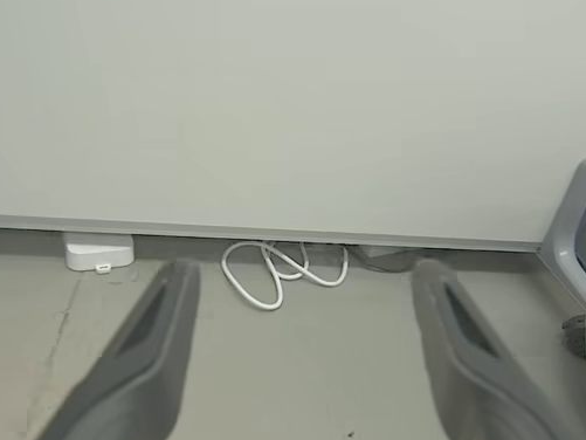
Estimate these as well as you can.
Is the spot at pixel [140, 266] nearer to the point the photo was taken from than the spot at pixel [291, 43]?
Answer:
no
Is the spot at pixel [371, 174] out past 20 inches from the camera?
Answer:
yes
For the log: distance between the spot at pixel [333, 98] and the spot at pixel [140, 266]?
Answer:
14.6 inches
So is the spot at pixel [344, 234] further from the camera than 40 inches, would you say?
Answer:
no
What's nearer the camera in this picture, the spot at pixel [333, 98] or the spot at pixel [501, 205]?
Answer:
the spot at pixel [333, 98]
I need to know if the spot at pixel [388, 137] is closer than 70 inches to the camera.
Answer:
yes
